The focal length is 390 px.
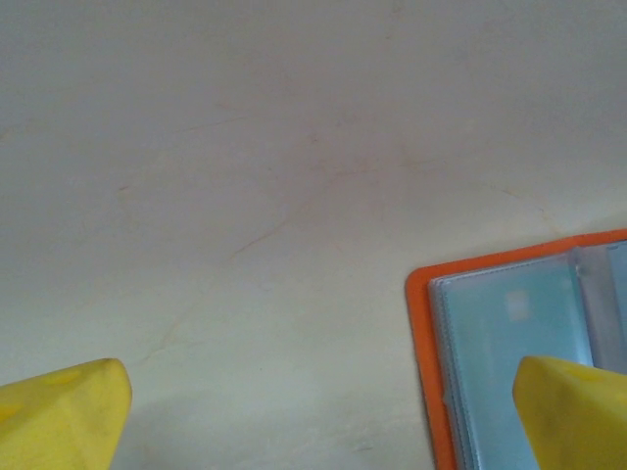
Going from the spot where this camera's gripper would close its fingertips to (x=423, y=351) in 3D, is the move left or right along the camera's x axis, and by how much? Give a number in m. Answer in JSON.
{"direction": "right", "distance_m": 0.041}

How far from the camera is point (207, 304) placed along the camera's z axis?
138 mm

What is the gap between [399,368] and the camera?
148 millimetres

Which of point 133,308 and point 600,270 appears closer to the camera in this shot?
point 133,308

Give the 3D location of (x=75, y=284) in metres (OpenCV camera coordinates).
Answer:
(-0.082, 0.017, 0.131)

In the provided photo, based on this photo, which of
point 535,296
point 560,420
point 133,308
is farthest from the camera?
point 535,296

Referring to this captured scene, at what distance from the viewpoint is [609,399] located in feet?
0.224

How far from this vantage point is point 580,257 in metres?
0.162

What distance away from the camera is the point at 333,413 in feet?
0.471

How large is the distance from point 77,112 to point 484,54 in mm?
159

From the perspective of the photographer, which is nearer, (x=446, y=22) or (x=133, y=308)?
(x=133, y=308)

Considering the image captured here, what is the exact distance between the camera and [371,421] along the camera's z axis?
0.146m

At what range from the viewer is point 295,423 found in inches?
5.55

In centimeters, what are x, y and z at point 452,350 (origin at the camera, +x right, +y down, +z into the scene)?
(5.2, 4.4, 14.6)

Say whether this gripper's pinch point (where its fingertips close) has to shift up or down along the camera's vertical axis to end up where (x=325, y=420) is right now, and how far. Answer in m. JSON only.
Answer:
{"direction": "down", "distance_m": 0.035}

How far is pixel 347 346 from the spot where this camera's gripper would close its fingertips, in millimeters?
54

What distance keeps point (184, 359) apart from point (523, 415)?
106mm

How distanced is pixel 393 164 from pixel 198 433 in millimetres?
122

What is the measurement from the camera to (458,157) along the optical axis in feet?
0.512

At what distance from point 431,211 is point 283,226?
0.059 meters

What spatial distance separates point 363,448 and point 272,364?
0.158 feet

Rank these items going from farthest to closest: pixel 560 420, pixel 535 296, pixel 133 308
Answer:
pixel 535 296 → pixel 133 308 → pixel 560 420

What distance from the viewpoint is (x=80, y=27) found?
0.440ft

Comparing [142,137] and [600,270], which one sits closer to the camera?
[142,137]

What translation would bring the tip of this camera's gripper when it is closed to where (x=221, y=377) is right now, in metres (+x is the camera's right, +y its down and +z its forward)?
(-0.035, 0.016, 0.044)

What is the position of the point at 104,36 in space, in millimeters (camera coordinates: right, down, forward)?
(-74, -70, 135)
